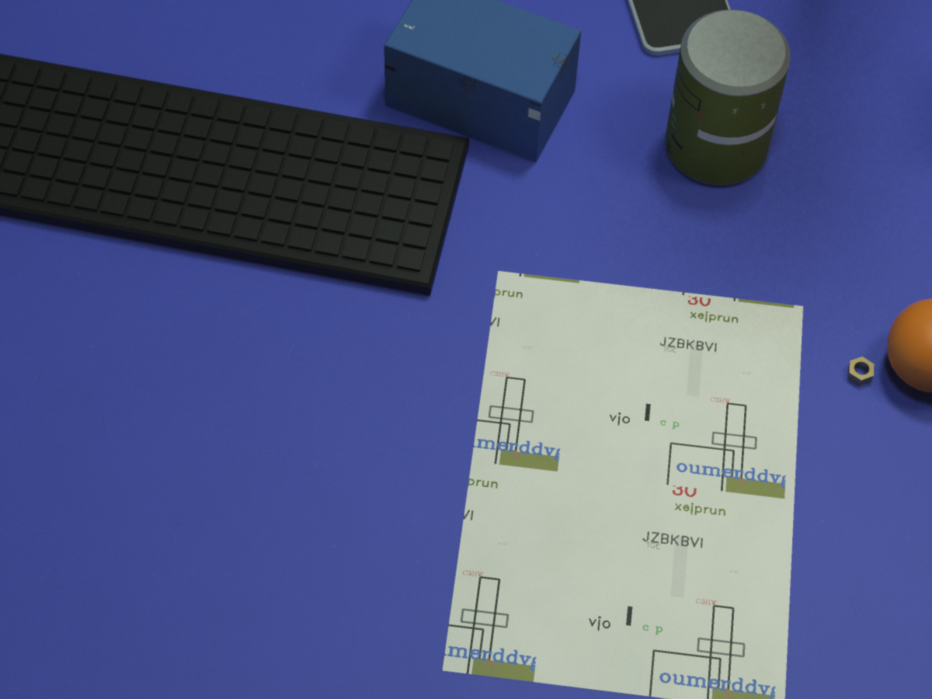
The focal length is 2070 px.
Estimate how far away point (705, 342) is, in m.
1.400
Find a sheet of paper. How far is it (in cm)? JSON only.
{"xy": [631, 492], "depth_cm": 134.0}
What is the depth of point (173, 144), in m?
1.457
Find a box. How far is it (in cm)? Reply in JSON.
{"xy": [482, 71], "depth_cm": 143.0}
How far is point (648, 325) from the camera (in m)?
1.407
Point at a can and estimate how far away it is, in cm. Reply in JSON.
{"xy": [726, 96], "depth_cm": 138.0}
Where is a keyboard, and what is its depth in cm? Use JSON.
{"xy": [226, 174], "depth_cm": 144.4}
